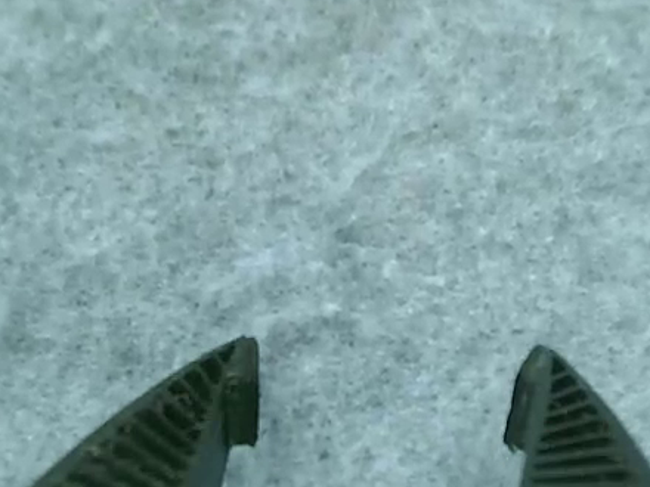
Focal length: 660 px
1. Need depth of the surface at (220, 157) from the camera. A rough figure will do.
128 mm.
2. If I drew a straight line from the surface at (157, 34) to the surface at (220, 157), how long would it be? A rough figure will do.
27 mm.
3. depth of the surface at (157, 34)
A rough figure will do.
128 mm.
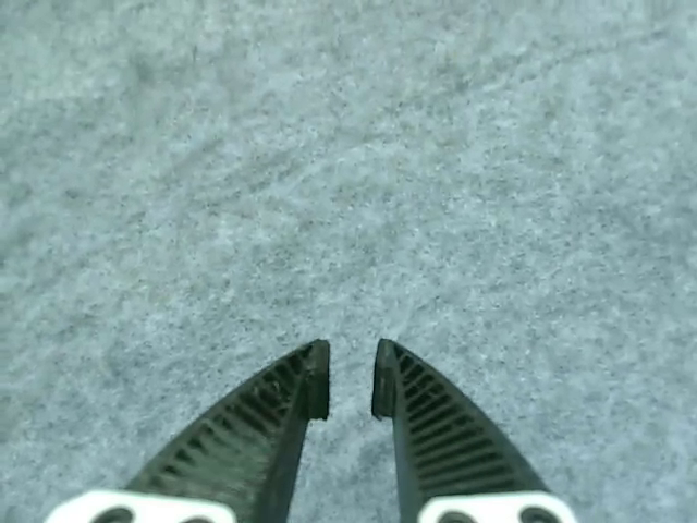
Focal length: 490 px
4. Need depth of the surface at (642, 131) from the camera. A rough figure will do.
164 mm.
5. If I drew a straight line from the surface at (322, 385) to the surface at (269, 102), how long would it be? A rough figure will do.
108 mm.
6. depth of the surface at (322, 385)
A rough figure will do.
112 mm.
